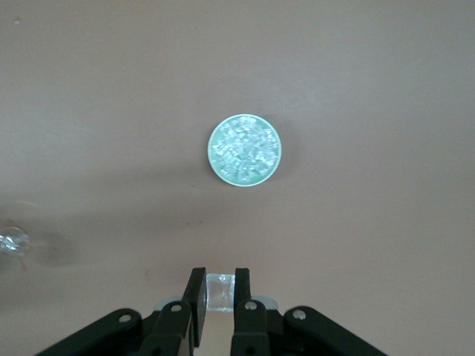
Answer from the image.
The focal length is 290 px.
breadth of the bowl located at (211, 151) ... 138 mm
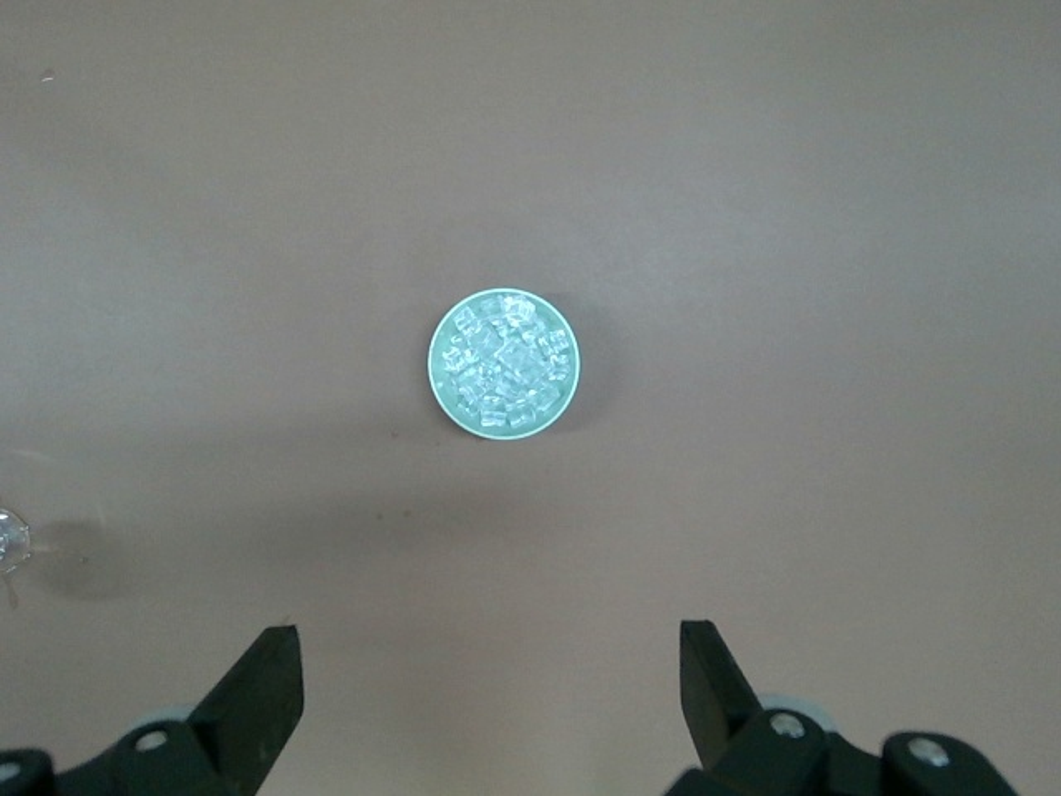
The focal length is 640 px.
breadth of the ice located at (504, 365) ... 117 mm
